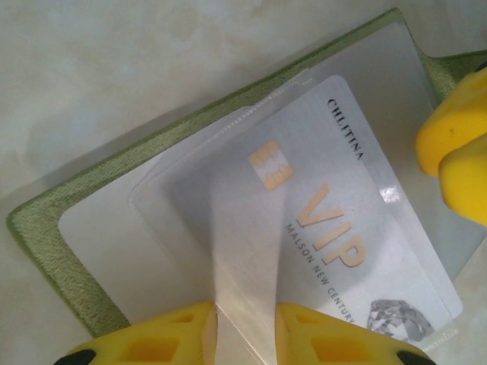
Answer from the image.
The gap between the jaw tips and the olive-green card holder at (58, 247) is about 2.1 inches.
The gap from the gripper tips to the silver VIP credit card at (346, 214) is around 1.7 inches.
